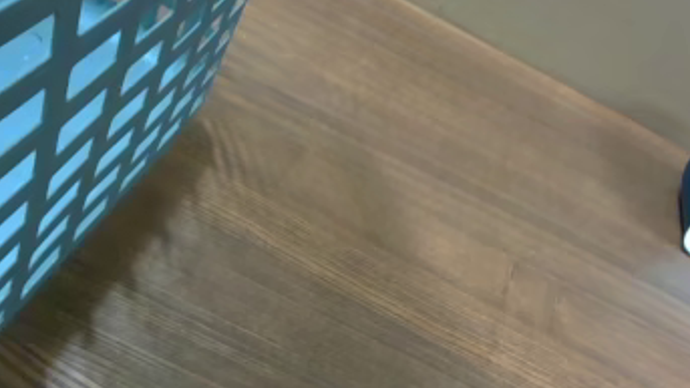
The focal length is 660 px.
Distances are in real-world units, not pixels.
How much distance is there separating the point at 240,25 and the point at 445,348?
304mm

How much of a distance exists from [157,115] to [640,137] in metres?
0.509

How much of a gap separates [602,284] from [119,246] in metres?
0.333

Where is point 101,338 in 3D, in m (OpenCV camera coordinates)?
(-0.116, 0.069, 0.303)

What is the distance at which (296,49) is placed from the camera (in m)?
0.532

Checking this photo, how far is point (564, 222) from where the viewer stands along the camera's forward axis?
505 millimetres

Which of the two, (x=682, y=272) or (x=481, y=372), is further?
(x=682, y=272)

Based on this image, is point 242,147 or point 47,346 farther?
point 242,147

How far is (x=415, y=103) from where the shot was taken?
540mm

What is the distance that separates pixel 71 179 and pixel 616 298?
38.6 cm

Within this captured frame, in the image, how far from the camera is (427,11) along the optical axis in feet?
2.163

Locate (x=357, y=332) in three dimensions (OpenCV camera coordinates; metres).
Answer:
(0.006, 0.078, 0.362)

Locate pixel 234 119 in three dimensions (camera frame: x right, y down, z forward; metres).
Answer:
(-0.076, -0.050, 0.444)

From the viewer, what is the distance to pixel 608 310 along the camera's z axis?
455 millimetres

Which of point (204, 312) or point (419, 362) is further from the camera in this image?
point (419, 362)

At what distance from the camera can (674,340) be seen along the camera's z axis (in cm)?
46.0

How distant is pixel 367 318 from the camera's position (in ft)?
1.219

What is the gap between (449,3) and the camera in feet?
2.136

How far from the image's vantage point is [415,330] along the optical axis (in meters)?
0.379

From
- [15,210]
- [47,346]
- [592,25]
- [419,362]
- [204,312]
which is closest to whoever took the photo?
[15,210]

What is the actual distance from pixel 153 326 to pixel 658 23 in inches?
20.51

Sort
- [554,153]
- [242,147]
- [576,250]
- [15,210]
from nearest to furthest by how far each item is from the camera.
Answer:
1. [15,210]
2. [242,147]
3. [576,250]
4. [554,153]

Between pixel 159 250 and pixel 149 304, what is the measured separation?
35 mm
